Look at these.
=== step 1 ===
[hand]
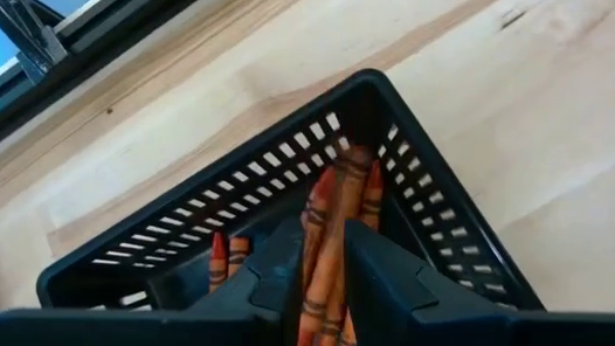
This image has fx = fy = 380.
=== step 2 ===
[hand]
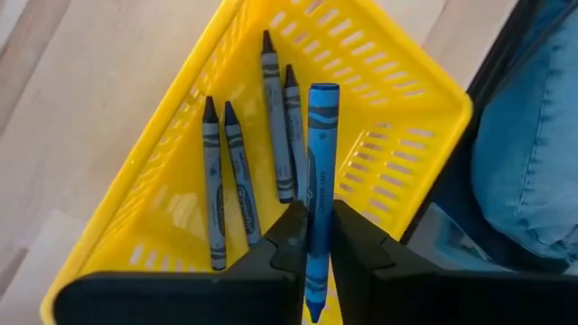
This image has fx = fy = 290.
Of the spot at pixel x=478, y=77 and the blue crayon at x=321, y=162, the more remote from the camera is the spot at pixel x=478, y=77.
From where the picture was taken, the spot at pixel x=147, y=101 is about 14.2 centimetres away.
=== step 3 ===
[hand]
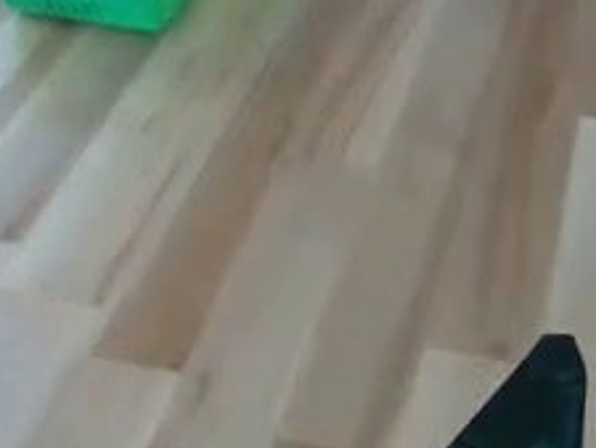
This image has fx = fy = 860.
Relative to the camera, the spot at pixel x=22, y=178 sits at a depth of 42.9 centimetres.
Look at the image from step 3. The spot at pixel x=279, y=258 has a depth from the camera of 37.8 centimetres.
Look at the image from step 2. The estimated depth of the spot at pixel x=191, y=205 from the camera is 15.4 centimetres.
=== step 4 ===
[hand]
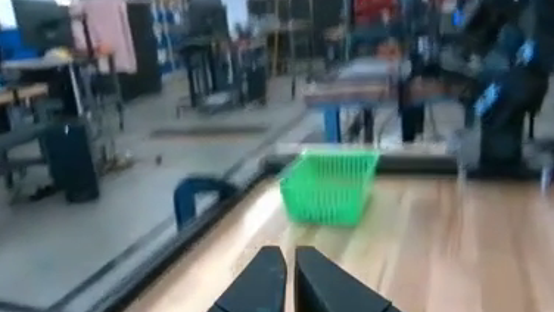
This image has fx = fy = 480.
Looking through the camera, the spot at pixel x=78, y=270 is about 245.7 centimetres away.
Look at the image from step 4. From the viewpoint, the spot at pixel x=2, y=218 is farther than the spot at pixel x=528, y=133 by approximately 260.2 centimetres.
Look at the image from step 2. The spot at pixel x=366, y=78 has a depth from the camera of 15.1 centimetres.
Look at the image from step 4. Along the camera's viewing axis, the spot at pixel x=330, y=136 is 189.1 centimetres out.
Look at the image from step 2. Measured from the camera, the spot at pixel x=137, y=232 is 14.7 centimetres away.
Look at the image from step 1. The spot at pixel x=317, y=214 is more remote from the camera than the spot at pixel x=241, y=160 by 2.5 centimetres.
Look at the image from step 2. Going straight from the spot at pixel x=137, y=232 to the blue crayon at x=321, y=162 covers 11.0 centimetres.
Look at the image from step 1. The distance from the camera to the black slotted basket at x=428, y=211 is 14.8 centimetres.
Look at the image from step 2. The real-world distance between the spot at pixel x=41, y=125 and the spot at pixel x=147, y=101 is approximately 4.5 centimetres.
